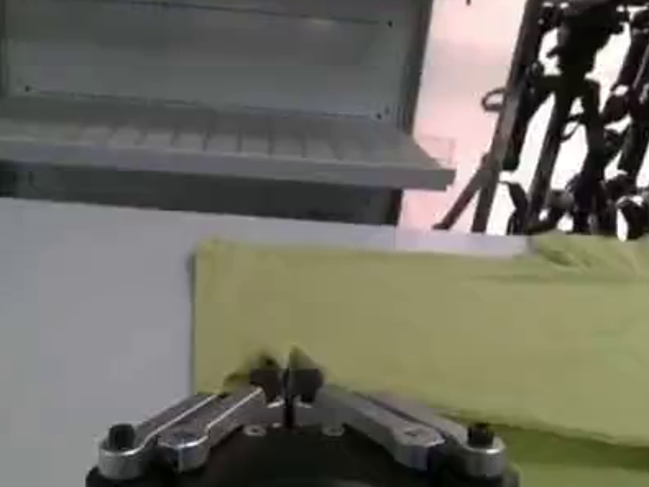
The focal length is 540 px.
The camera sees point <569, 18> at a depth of 40.8 in.
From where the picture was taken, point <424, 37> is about 46.8 in away.
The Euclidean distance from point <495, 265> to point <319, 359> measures 8.0 in.
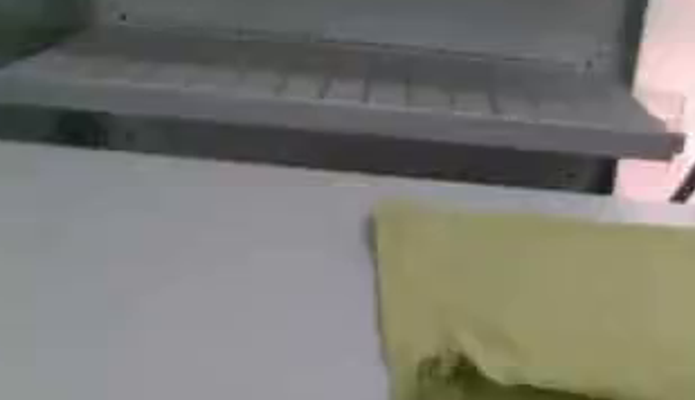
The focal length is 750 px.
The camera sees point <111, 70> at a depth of 41.1 in.
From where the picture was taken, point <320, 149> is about 51.4 in away.
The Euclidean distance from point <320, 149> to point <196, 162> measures 30.0 in.
